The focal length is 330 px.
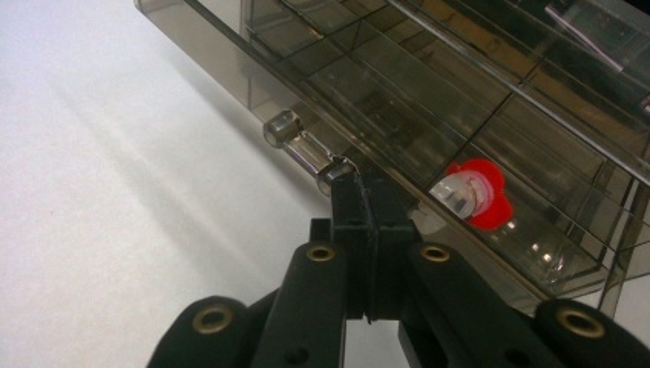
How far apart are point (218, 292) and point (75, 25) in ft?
0.700

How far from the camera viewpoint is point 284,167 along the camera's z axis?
203 mm

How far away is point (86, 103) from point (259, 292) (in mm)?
154

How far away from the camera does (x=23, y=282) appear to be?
0.471ft

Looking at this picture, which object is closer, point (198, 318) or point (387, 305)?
point (198, 318)

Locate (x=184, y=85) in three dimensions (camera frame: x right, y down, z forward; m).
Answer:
(-0.093, -0.066, 0.221)

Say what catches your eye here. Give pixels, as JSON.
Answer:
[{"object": "clear rod-shaped handle", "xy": [305, 151]}]

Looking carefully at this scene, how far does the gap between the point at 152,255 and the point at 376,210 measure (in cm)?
12.7

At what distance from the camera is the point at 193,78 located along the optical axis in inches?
8.89

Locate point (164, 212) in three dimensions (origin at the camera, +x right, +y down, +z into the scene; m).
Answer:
(-0.083, 0.015, 0.173)

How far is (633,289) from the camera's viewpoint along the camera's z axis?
8.11 inches

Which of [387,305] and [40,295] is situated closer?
[387,305]

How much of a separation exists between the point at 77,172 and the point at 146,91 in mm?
67

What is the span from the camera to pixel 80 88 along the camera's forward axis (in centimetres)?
20.2

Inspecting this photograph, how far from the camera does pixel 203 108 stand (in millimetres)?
214

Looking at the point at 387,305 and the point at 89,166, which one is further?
the point at 89,166

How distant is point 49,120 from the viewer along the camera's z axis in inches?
7.34

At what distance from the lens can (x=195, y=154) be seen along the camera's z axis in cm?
19.5
